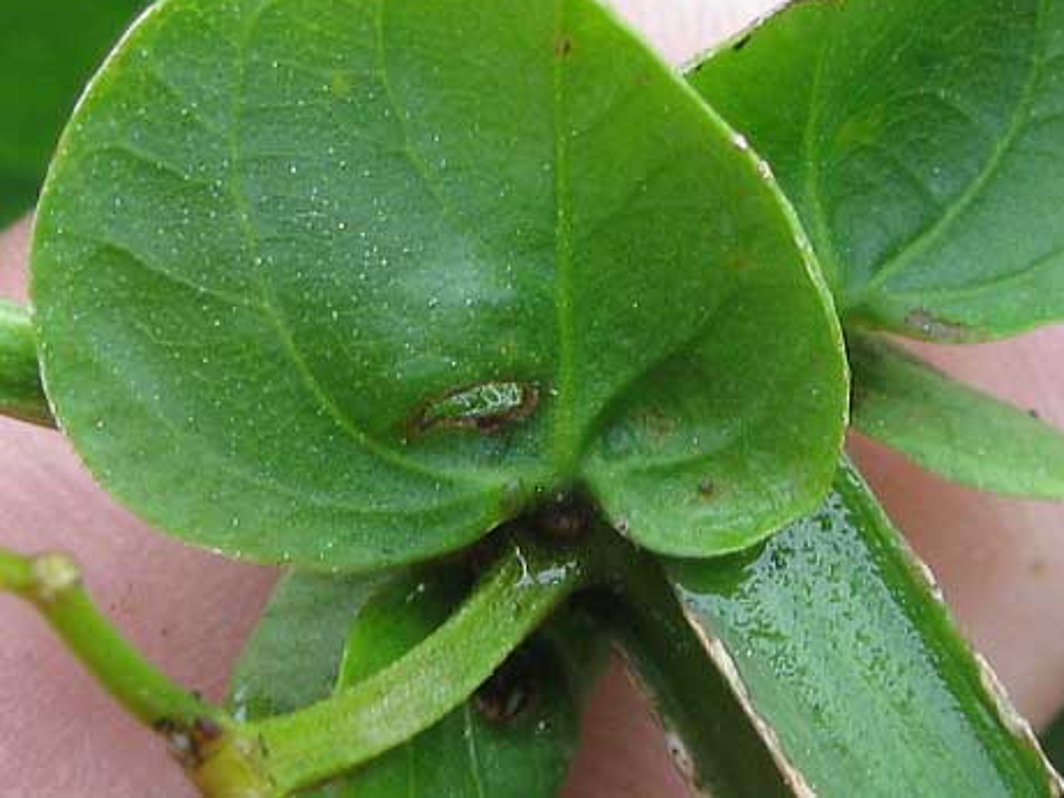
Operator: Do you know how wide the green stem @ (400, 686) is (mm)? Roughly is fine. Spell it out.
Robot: Three millimetres.
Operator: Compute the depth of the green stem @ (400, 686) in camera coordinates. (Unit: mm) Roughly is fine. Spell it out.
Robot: One hundred nine millimetres.
